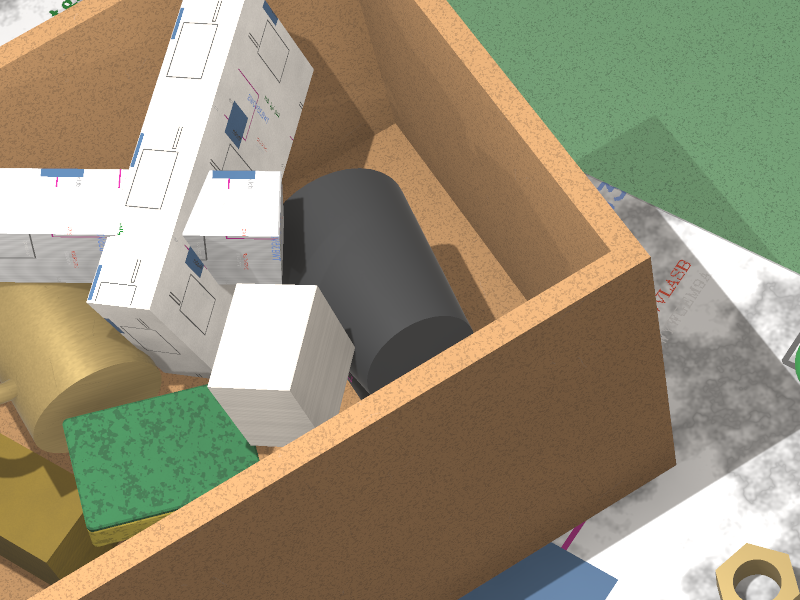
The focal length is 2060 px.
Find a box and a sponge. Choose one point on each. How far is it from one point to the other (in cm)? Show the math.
Box: pixel (188, 134), depth ≈ 101.4 cm
Sponge: pixel (151, 459), depth ≈ 102.0 cm
Offset across the image ≈ 16.1 cm
Depth offset = 102.0 - 101.4 = 0.6 cm
Distance = √(offset across the image² + depth offset²) = √(16.1² + 0.6²) = 16.1 cm
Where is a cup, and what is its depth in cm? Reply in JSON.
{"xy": [372, 272], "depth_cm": 102.8}
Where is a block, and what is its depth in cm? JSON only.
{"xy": [280, 362], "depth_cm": 95.8}
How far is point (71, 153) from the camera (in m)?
1.129
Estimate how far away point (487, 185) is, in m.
1.111
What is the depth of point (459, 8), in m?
2.486
